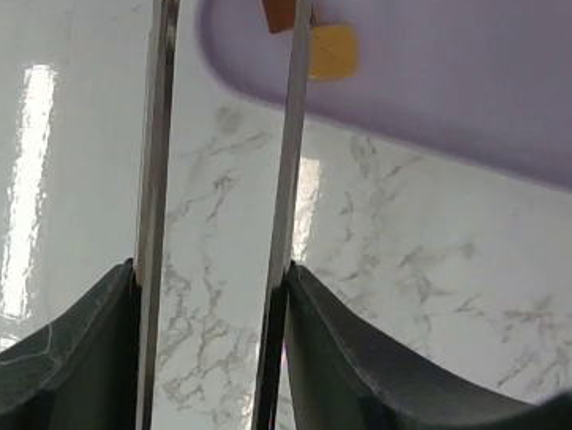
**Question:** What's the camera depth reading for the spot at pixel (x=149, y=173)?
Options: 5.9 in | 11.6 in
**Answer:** 11.6 in

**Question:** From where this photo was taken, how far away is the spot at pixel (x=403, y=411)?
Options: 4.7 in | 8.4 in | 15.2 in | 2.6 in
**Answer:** 2.6 in

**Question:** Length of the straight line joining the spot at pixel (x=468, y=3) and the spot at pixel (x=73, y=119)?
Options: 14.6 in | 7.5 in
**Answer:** 7.5 in

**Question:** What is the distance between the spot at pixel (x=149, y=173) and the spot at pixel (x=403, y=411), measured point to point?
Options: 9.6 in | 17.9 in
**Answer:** 9.6 in

